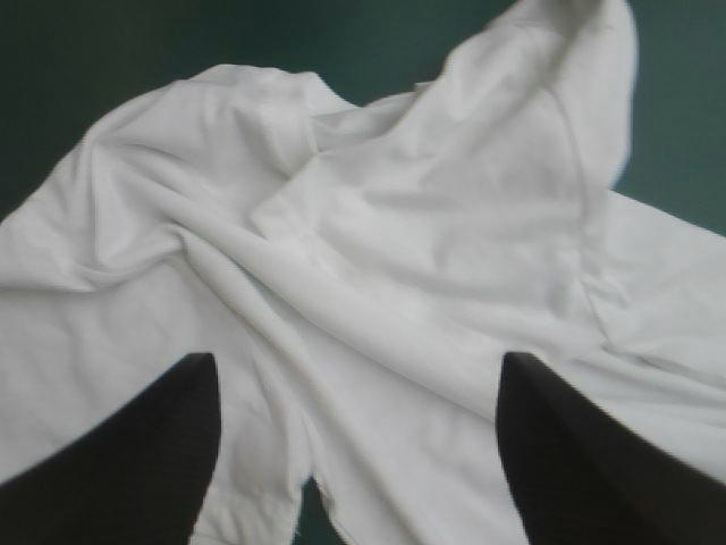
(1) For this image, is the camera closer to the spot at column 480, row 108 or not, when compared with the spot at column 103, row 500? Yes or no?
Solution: no
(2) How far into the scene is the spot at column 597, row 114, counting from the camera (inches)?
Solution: around 12.6 inches
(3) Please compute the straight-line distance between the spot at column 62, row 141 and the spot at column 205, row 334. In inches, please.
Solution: around 5.2 inches
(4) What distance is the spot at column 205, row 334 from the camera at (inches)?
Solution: around 11.8 inches
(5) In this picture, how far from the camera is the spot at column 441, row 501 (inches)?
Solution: around 11.7 inches
